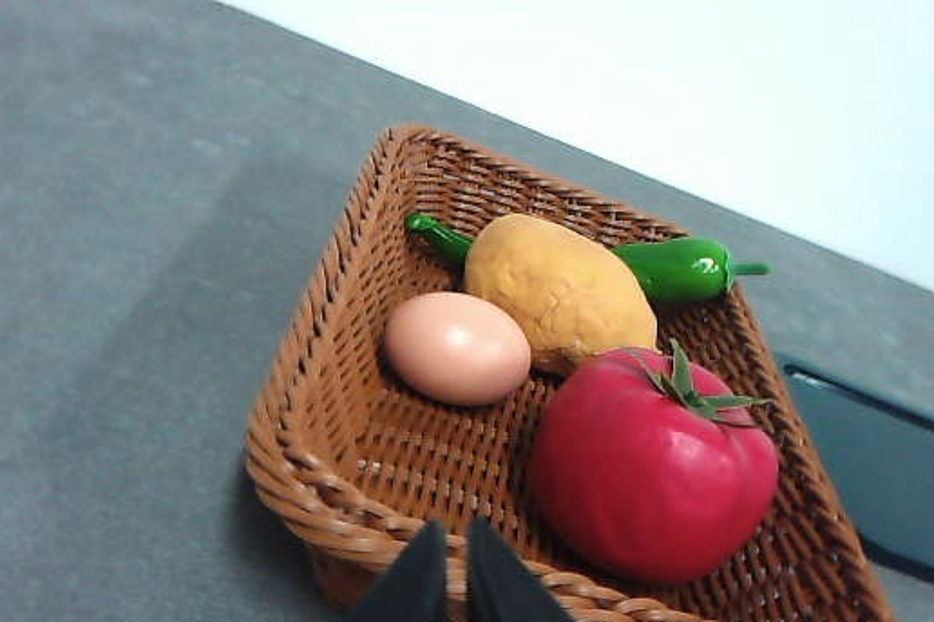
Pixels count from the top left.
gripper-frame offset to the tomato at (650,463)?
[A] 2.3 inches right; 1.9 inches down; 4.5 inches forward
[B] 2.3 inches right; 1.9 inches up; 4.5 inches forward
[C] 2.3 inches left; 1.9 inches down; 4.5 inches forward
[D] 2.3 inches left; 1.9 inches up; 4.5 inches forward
A

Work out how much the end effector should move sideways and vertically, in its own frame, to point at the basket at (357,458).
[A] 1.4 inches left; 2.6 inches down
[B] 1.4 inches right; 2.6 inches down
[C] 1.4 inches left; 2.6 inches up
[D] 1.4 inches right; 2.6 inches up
A

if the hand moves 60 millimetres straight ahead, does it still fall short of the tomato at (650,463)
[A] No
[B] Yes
B

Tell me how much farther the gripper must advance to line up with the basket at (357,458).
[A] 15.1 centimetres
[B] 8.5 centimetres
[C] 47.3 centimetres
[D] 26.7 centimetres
A

